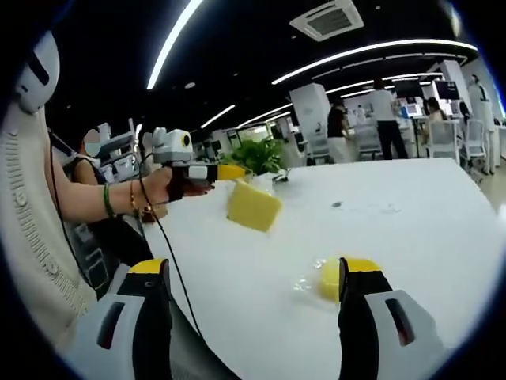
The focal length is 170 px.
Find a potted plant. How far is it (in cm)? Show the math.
Location: (257, 155)
Opposite edges: (219, 160), (283, 155)
Size in the image = √((283 − 219)² + (160 − 155)²) = 64 px
Real size ≈ 34.7 cm
Distance from the camera = focal length × real size / size in the image = 170 × 34.7 / 64 = 92.2 cm
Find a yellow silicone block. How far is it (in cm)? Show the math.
Location: (253, 207)
Opposite edges: (229, 197), (276, 217)
Size in the image = √((276 − 229)² + (217 − 197)²) = 51 px
Real size ≈ 8.9 cm
Distance from the camera = focal length × real size / size in the image = 170 × 8.9 / 51 = 29.7 cm
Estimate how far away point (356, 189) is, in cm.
62.8
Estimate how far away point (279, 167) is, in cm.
90.6
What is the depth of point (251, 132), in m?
5.272
